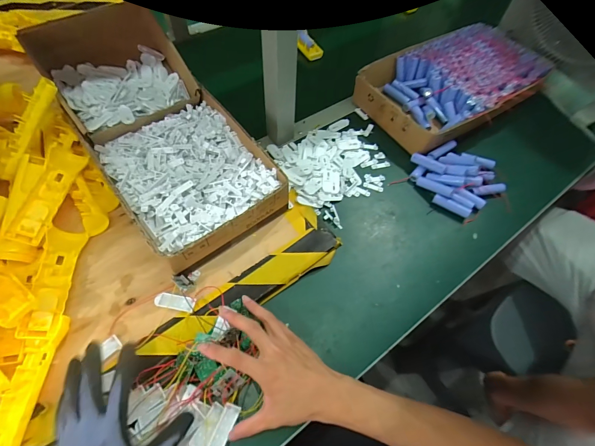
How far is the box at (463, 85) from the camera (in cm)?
68.6
